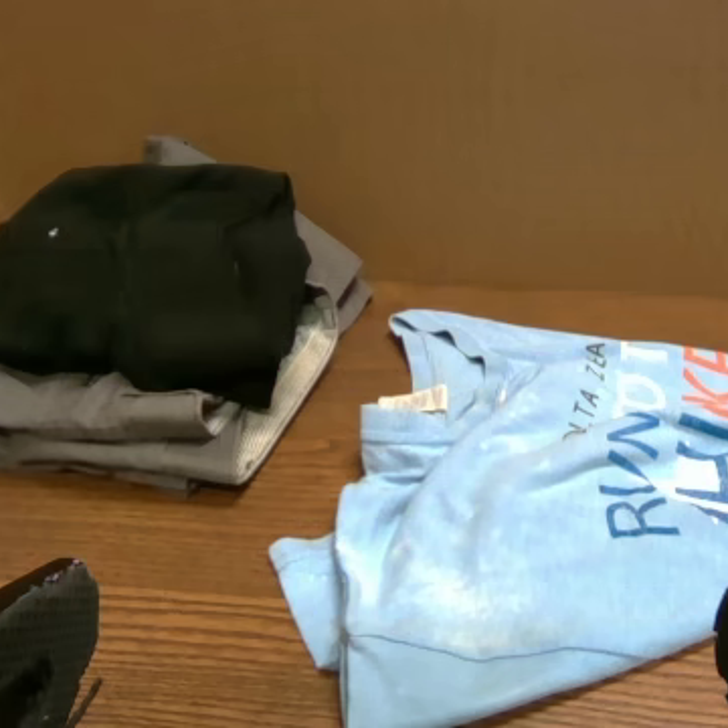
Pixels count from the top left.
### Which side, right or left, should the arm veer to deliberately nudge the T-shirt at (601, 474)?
Right.

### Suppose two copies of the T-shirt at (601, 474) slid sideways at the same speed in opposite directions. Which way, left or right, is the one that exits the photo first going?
Right.

